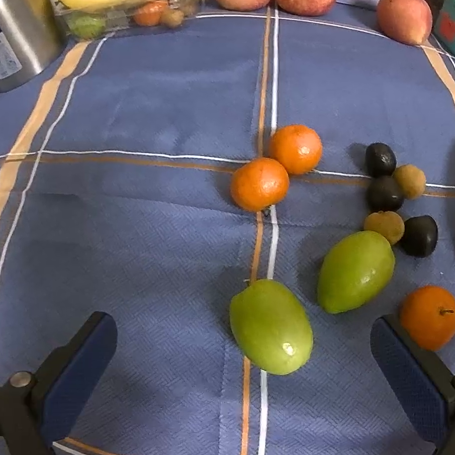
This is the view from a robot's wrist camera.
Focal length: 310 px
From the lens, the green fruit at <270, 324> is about 14 cm away.
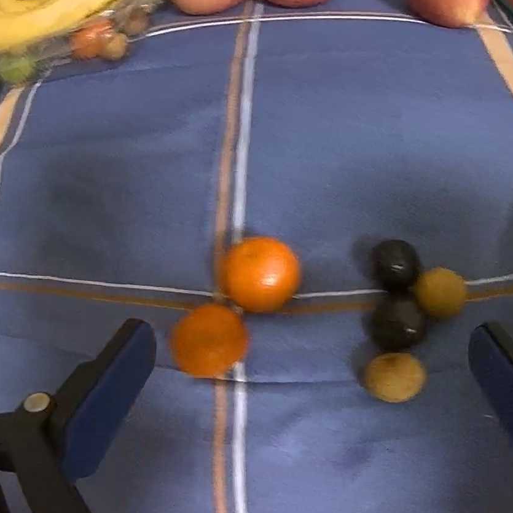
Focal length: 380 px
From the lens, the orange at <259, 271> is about 17 cm away.
